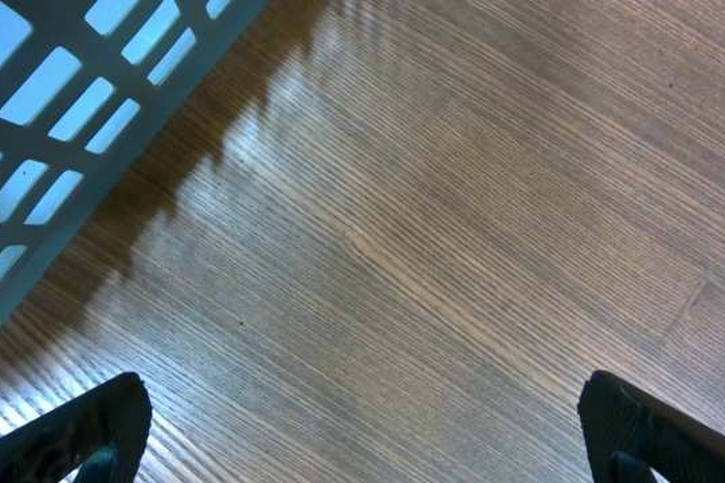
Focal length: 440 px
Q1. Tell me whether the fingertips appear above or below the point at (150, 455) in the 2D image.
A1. Above

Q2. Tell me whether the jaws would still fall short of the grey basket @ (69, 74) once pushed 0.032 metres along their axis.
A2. Yep

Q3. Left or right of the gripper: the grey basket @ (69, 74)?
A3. Left

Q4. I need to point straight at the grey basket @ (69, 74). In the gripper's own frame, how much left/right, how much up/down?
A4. 0.095 metres to the left and 0.060 metres up

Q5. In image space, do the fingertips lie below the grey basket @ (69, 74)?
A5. Yep

